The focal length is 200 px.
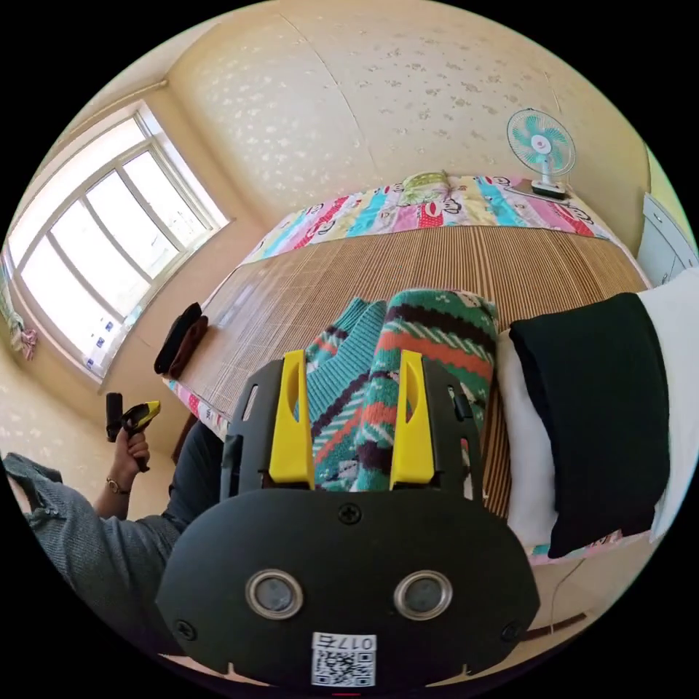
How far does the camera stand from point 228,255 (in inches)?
59.51

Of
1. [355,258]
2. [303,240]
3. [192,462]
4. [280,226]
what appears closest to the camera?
[192,462]

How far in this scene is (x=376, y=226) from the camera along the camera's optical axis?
2.641 feet

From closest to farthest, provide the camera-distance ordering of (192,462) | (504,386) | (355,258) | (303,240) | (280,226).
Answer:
(504,386) < (192,462) < (355,258) < (303,240) < (280,226)

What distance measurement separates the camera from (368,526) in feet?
0.136

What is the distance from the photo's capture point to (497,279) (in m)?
0.416

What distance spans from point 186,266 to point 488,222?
1.985 metres

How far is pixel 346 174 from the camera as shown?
3.682ft

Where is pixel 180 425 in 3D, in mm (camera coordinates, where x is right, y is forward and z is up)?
(-1538, 1421, -620)

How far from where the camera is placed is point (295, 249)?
0.964 m

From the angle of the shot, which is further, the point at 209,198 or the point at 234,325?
the point at 209,198

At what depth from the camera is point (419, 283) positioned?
0.502 meters

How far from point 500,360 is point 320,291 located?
1.791 ft

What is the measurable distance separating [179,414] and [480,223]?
2.405m

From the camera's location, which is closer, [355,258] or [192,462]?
[192,462]

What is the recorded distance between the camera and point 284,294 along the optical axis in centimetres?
72.9

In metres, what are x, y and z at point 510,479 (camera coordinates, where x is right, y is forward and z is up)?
(0.244, 0.219, -0.185)

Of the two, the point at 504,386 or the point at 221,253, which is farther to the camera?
the point at 221,253

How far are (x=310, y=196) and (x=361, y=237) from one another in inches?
42.09

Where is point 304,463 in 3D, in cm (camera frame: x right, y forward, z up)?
(-1.5, 6.3, -3.6)

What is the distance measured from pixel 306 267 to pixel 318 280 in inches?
6.15

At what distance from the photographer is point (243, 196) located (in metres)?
1.466

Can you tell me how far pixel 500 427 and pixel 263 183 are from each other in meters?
2.194
